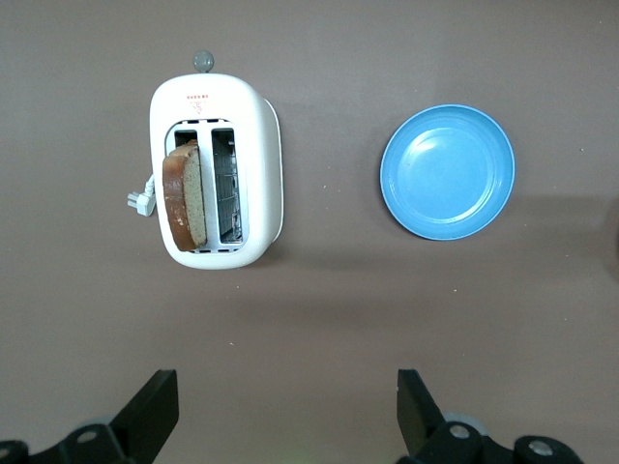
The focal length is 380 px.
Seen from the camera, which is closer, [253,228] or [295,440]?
[253,228]

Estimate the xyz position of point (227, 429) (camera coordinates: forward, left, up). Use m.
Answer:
(0.661, 0.151, -0.344)

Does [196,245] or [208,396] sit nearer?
[196,245]

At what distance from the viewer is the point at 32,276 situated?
2.022ft

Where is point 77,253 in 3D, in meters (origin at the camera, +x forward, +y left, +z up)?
(0.607, 0.384, -0.029)

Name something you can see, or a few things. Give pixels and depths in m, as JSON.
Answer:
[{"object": "blue plate", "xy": [447, 171], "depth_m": 0.565}, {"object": "white toaster", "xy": [254, 156], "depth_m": 0.418}]

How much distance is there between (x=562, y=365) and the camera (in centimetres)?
62.6

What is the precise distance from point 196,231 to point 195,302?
263 mm

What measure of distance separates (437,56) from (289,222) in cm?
32.9

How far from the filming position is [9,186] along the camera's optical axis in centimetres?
59.0

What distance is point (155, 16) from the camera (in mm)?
541

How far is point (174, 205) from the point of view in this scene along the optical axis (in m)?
0.354

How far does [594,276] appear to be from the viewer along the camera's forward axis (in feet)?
1.962

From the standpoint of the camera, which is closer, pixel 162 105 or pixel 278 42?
pixel 162 105

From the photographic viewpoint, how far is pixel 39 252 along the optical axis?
0.608m

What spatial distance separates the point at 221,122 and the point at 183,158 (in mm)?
72

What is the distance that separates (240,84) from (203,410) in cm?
54.5

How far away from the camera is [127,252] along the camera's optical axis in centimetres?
60.5
